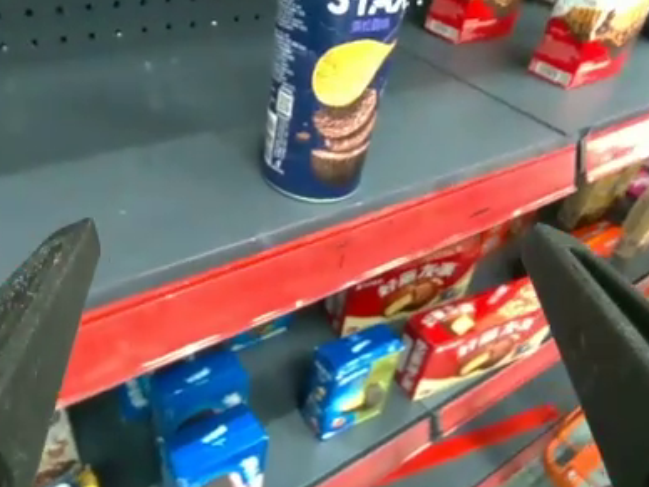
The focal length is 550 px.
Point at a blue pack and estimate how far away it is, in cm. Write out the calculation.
Location: (357, 362)
Edges: (306, 400), (399, 357)
Apparent span = sqrt((399 - 306)**2 + (400 - 357)**2) = 102 px
Actual span ~ 11.8 cm
Depth = focal length * actual span / apparent span = 550 * 11.8 / 102 = 63.6 cm
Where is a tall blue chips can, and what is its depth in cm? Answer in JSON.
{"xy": [342, 5], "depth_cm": 25.7}
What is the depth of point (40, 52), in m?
0.44
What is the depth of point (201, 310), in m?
0.28
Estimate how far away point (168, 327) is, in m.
0.27
